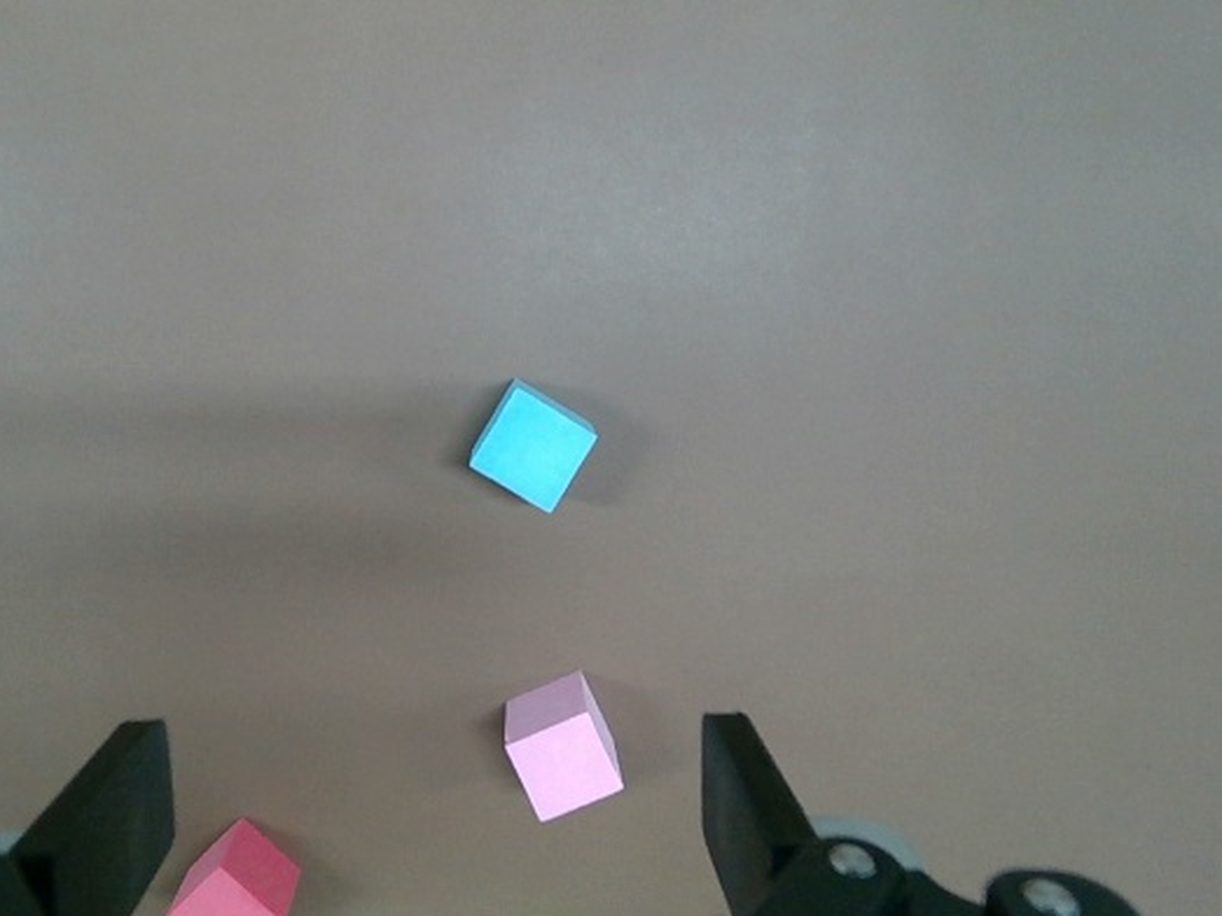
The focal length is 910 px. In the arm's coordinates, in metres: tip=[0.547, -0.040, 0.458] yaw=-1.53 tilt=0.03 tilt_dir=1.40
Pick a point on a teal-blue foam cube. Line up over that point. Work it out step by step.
Teal-blue foam cube: at (531, 447)
Going straight down, the gripper lands at: (495, 423)
Offset right in the image ≈ 0.023 m
Offset up in the image ≈ -0.015 m
Image right, in the arm's axes = (cos(yaw), sin(yaw)) = (cos(-1.53), sin(-1.53)) = (0.041, -0.999)
Image up, in the arm's axes = (-sin(yaw), cos(yaw)) = (0.999, 0.041)
Move = offset right * image right + offset up * image up = 0.023 * (0.041, -0.999) + (-0.015) * (0.999, 0.041) = (-0.014, -0.024) m
Target = tip + move = (0.547, -0.040) + (-0.014, -0.024) = (0.533, -0.064) m
Distance to move = sqrt((-0.014)^2 + (-0.024)^2) = 0.028 m
Lined up to begin with (within 0.02 m)? 0.028 >= 0.02, so no
